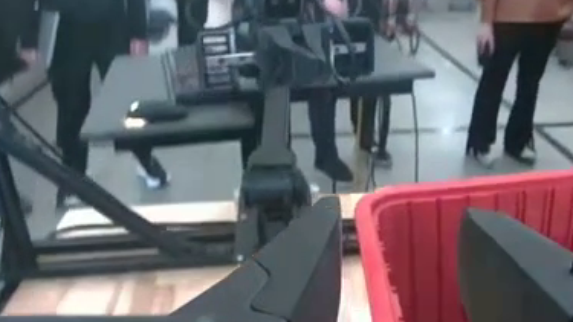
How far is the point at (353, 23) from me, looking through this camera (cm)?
51.9 cm
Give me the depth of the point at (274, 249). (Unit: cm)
7.9 cm
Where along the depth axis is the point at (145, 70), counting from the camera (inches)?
55.1 in
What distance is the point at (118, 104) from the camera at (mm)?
1180 mm
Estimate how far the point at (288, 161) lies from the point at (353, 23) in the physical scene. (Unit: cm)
25.3 cm
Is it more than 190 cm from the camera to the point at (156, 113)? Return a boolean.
false
